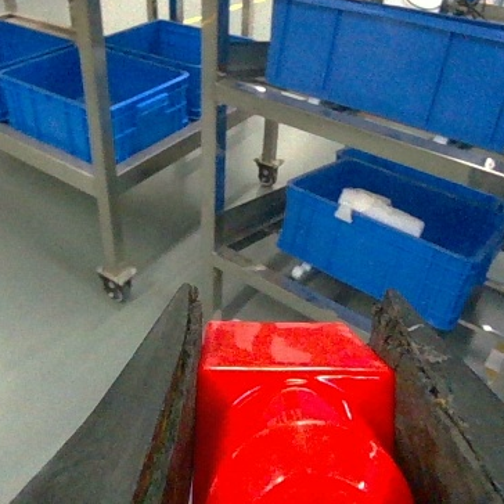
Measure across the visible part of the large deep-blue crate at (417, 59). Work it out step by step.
Physical span ≈ 18.0 cm
Edges: (406, 123), (426, 12)
Span in the image = √((426 − 406)² + (123 − 12)²) = 113 px
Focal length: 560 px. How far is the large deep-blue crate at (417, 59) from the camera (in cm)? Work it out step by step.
Distance = focal length × physical span / span in the image = 560 × 18.0 / 113 = 89.2 cm
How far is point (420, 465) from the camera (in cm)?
7.0
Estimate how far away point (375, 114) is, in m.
0.959
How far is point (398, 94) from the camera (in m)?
0.926
